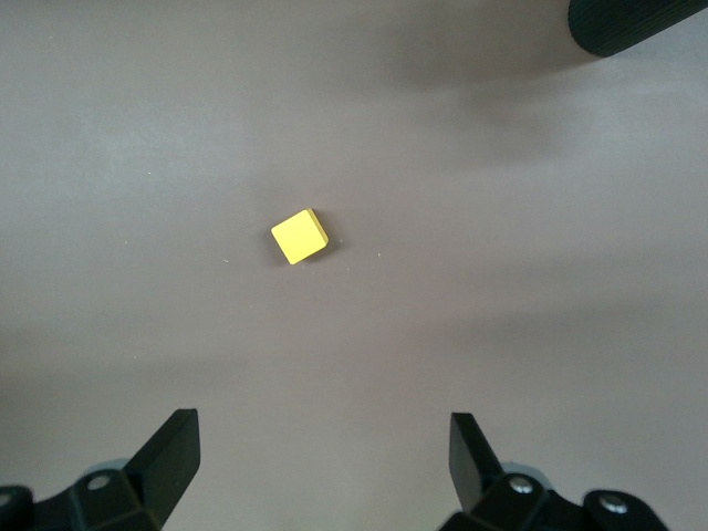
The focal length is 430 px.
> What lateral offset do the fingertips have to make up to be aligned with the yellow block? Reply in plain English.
Around 5.0 cm left.
